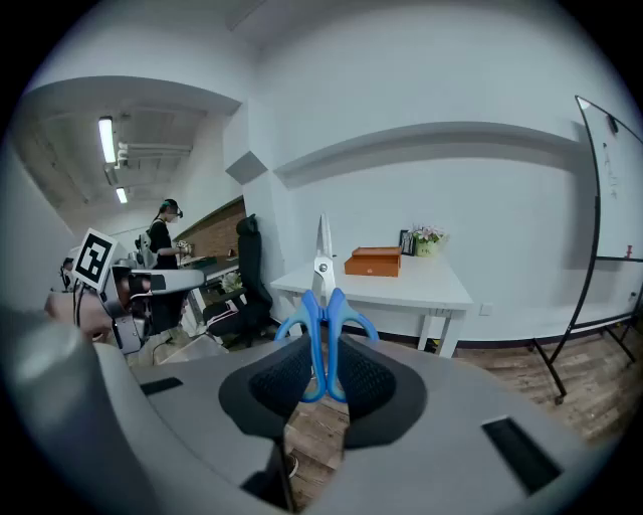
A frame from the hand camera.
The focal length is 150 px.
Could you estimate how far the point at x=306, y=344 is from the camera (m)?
0.09 m from the camera.

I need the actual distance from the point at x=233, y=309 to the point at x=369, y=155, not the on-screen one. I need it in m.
Around 1.82 m, point to point.

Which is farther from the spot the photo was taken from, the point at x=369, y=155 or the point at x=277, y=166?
The farther one is the point at x=277, y=166.

